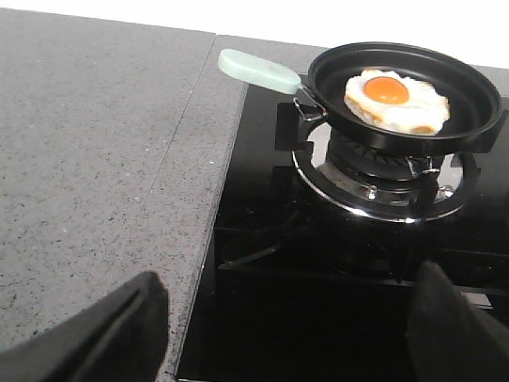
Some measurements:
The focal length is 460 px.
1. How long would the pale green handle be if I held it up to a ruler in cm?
6.1 centimeters.
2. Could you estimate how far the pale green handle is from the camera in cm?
33.2 centimeters.
